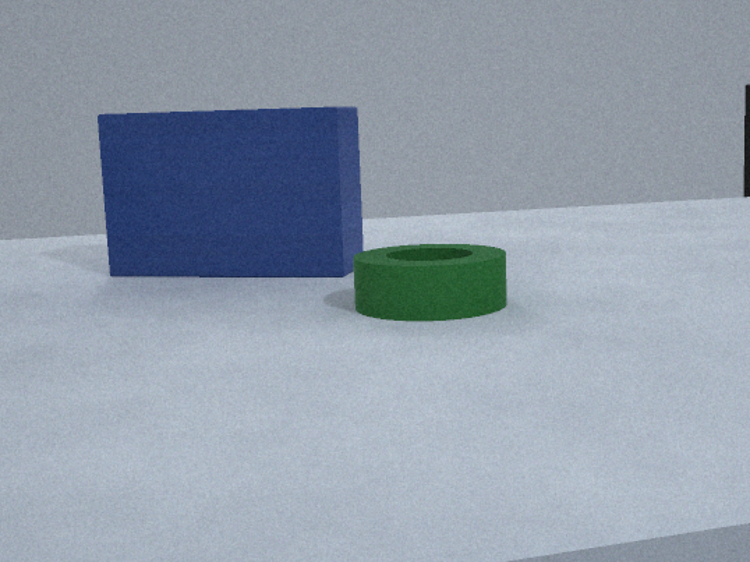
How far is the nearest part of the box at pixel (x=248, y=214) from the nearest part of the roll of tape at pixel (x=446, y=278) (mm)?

49 mm.

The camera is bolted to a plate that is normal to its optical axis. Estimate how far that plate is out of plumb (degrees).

10 deg.

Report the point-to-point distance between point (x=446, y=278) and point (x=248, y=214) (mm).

134 mm.

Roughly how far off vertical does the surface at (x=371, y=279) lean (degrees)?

0 deg.

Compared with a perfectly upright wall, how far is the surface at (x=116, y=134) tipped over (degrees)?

0 deg.

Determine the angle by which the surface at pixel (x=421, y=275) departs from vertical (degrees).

0 deg.

